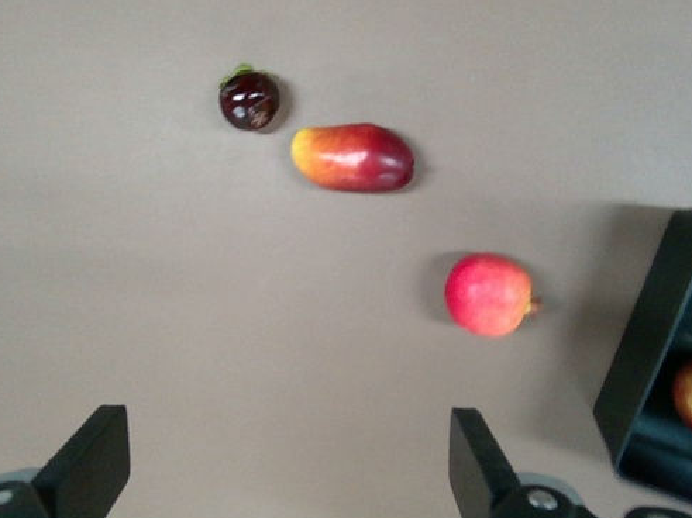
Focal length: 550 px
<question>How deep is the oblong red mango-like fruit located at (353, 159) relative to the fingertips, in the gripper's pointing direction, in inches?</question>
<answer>14.0 in</answer>
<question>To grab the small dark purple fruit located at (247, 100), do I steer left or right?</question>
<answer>left</answer>
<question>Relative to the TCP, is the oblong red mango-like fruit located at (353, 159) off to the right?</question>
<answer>yep</answer>
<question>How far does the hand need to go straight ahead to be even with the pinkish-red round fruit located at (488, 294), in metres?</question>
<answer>0.316 m</answer>
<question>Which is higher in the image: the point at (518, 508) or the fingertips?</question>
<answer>the fingertips</answer>
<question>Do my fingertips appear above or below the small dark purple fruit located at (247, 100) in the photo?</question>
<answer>below</answer>
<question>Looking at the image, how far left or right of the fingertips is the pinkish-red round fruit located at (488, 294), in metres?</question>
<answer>right 0.155 m</answer>
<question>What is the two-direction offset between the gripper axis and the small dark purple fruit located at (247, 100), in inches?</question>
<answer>left 2.5 in; up 6.1 in</answer>
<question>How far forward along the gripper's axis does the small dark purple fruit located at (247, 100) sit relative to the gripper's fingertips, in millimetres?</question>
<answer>385 mm</answer>
